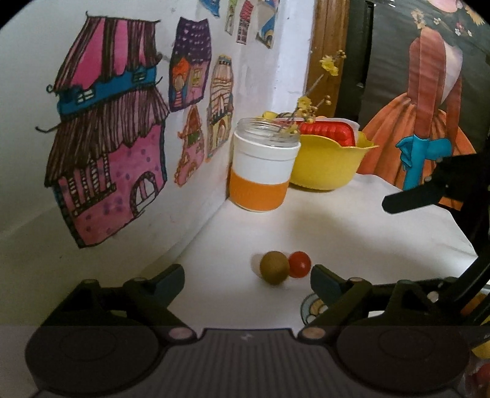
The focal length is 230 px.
(1) Would placing the orange-banded cup require more free space than placing the brown fruit seen at (274,264)?
Solution: Yes
(2) Pushing the yellow bowl seen at (325,165) rightward: does that bring it nearer the image centre?
Solution: No
(3) Hit the yellow bowl seen at (325,165) from its right side, as seen in the image: would it move toward the picture's middle?
Solution: Yes
